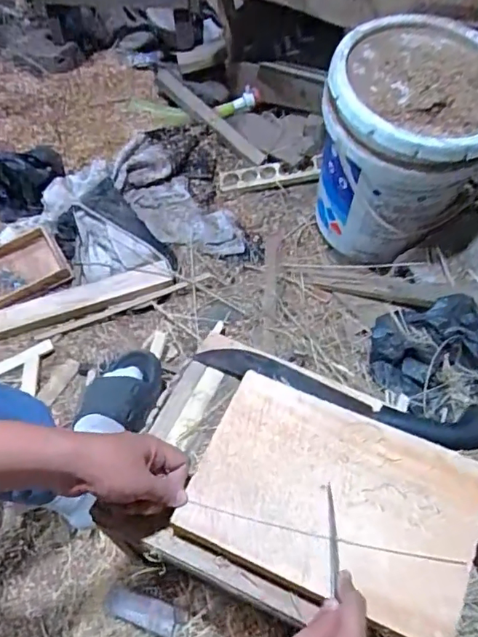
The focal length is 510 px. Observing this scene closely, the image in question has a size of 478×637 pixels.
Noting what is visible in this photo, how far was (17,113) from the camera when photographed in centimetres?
119.5

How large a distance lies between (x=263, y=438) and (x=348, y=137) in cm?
53.7

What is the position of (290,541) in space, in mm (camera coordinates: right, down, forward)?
(51, 219, 485)

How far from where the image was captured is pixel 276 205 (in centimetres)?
121.1

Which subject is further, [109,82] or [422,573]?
[109,82]

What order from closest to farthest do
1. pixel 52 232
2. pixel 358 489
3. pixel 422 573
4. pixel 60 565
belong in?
pixel 422 573 < pixel 358 489 < pixel 60 565 < pixel 52 232

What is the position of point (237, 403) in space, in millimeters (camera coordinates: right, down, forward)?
(-1, 97, 571)

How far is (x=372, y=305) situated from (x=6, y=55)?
1115 mm

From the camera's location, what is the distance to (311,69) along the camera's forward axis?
1290 millimetres

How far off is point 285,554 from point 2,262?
82.3cm

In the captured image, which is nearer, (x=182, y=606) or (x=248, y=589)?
(x=248, y=589)

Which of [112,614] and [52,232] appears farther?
[52,232]

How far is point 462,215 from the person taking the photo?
1.005 m

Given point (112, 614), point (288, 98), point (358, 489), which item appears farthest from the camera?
point (288, 98)

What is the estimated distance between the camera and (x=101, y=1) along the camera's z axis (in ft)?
4.676

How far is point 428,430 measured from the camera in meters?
0.562

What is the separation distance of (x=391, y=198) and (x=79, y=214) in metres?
0.588

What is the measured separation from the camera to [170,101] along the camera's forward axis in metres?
1.333

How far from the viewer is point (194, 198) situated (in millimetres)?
1165

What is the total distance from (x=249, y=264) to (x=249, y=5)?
591 millimetres

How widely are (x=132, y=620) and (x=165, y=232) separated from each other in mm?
699

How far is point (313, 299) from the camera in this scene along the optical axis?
1039 millimetres

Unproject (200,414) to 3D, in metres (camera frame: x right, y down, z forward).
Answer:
(-0.045, 0.115, 0.607)
